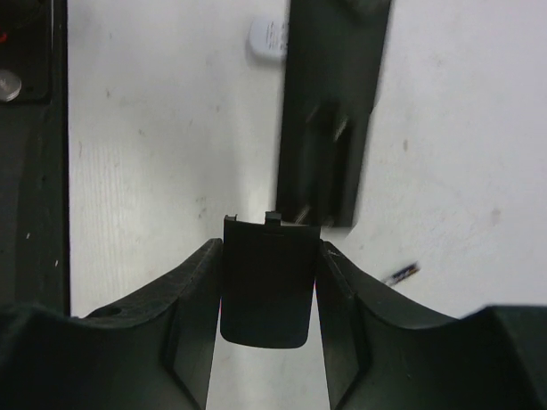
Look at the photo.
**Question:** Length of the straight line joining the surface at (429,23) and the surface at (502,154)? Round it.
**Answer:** 18 cm

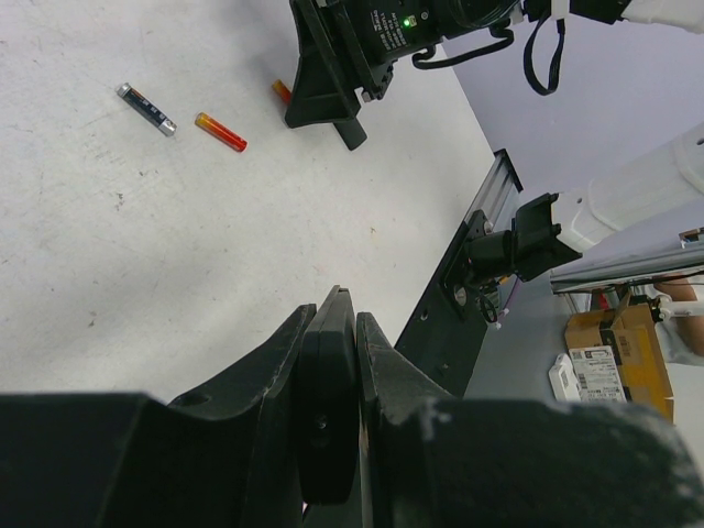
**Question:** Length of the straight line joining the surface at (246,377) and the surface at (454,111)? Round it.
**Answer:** 70 cm

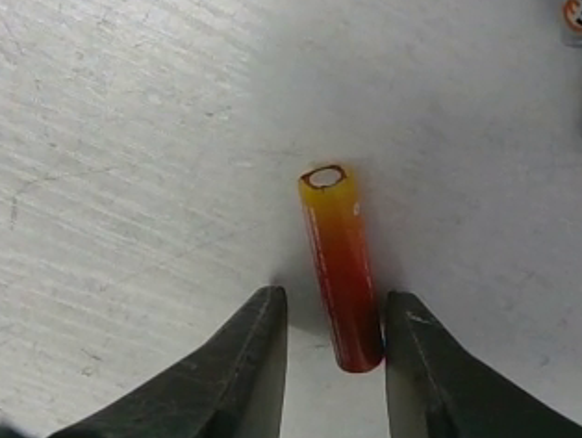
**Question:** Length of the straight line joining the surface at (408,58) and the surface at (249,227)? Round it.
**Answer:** 4 cm

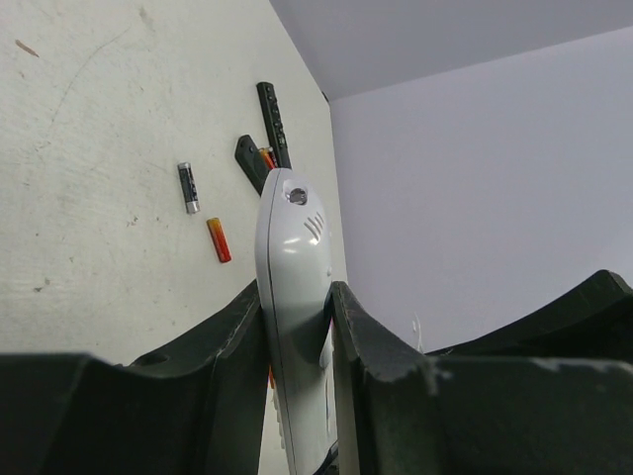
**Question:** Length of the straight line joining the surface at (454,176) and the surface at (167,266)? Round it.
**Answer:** 72 cm

